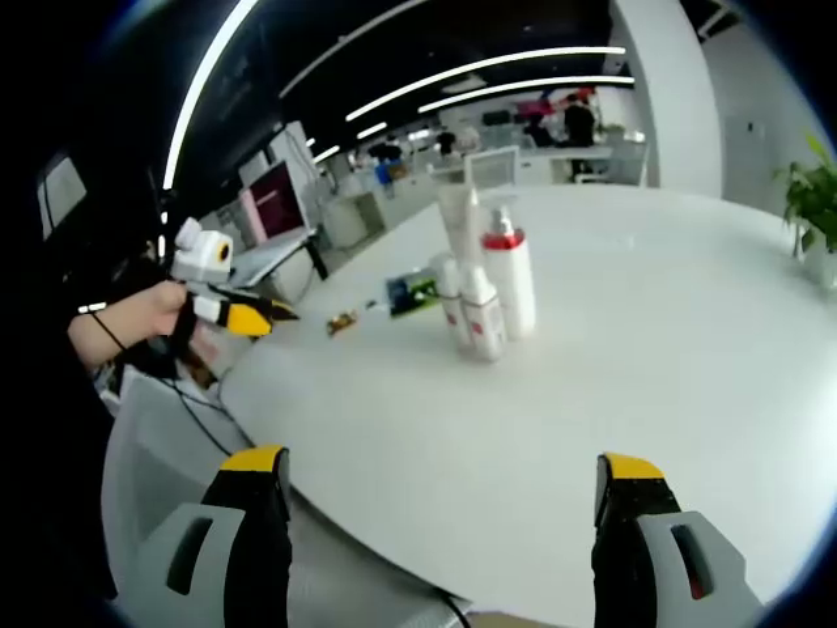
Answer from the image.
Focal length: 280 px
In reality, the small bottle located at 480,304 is 3.7 centimetres wide.
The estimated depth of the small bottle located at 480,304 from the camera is 25.8 centimetres.
